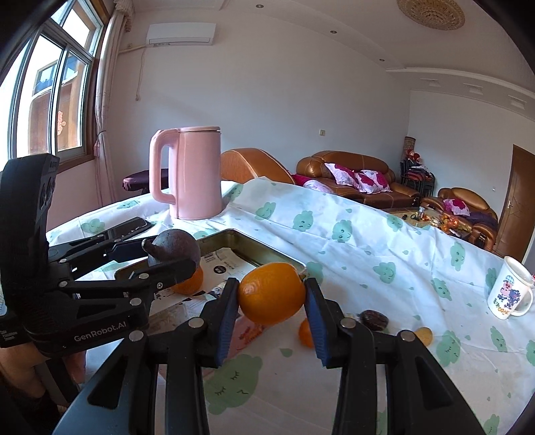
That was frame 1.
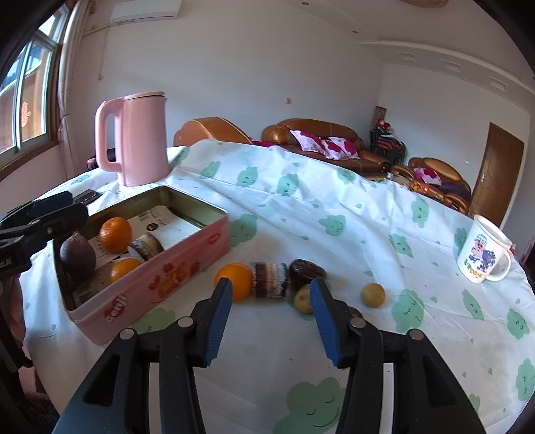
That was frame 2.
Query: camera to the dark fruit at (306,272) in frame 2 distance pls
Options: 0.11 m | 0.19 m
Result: 0.19 m
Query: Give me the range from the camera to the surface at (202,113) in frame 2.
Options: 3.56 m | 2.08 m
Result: 2.08 m
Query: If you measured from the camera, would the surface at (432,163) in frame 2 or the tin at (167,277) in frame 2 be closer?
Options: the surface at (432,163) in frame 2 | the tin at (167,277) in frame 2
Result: the tin at (167,277) in frame 2
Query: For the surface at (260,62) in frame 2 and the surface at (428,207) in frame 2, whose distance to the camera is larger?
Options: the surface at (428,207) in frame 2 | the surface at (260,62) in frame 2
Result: the surface at (260,62) in frame 2
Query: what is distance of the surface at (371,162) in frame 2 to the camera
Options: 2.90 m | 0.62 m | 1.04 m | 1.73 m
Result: 2.90 m
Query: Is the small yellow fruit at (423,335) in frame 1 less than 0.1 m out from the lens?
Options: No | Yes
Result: No
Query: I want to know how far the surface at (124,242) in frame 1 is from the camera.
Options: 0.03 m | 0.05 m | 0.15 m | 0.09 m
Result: 0.15 m
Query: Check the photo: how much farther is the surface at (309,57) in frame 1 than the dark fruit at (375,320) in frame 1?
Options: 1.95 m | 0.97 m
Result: 1.95 m
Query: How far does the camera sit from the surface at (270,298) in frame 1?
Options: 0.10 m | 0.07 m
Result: 0.10 m
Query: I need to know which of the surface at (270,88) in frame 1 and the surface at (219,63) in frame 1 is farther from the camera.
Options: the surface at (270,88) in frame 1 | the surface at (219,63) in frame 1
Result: the surface at (270,88) in frame 1
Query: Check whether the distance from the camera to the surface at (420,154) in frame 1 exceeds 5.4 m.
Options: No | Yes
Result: No
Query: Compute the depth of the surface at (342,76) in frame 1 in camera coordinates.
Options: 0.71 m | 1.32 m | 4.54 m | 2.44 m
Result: 2.44 m
